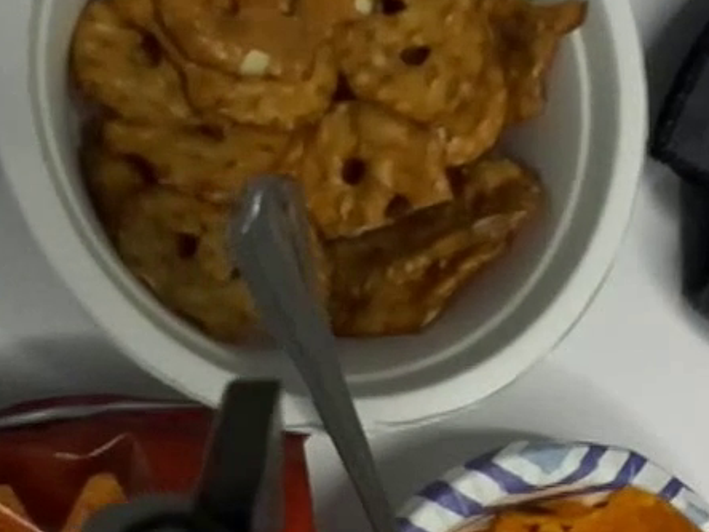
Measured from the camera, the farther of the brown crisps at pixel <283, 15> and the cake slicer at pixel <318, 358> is the brown crisps.
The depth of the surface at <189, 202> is 27.0 cm.
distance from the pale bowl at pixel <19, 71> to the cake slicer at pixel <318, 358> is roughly 8.1 cm
